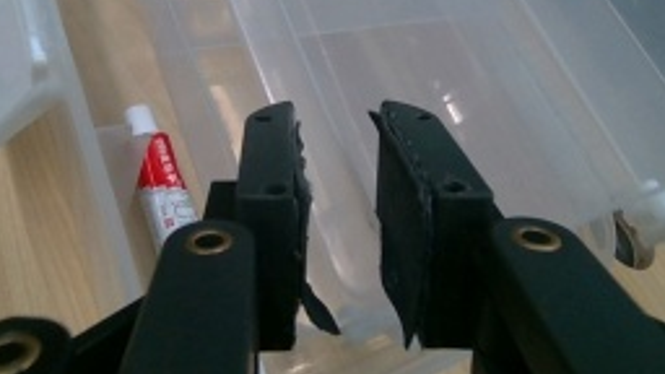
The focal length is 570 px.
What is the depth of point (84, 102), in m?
0.174
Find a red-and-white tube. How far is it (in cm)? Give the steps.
Position in the image: (162, 190)
Edges: (137, 179), (177, 165)
Apparent span = √((177 − 137)² + (179 − 165)²) = 42 px
Actual span ≈ 1.8 cm
Depth = focal length × actual span / apparent span = 570 × 1.8 / 42 = 24.4 cm
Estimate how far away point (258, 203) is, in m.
0.077
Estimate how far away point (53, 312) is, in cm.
22.8
